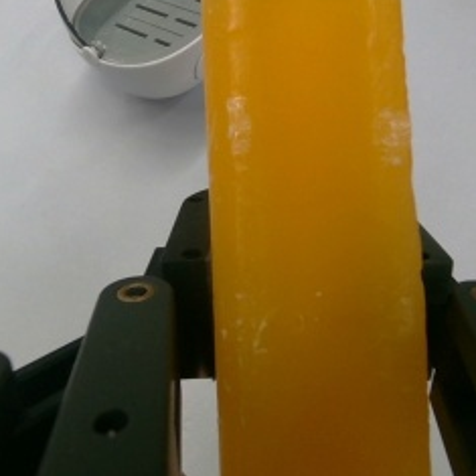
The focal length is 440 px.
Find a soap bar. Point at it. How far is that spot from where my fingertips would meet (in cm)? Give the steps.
Where the fingertips would meet: at (278, 218), depth ≈ 10.8 cm
Soap bar: at (321, 327), depth ≈ 7.2 cm
Forward = object depth − fingertip depth = 7.2 − 10.8 = -3.6 cm
Right of the fingertips ≈ 0.5 cm
Down from the fingertips ≈ 1.9 cm
Total distance = √(forward² + right² + down²) = √((-3.6)² + 0.5² + 1.9²) = 4.1 cm
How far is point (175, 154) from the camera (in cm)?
24.4
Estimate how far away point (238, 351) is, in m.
0.072
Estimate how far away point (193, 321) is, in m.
0.085
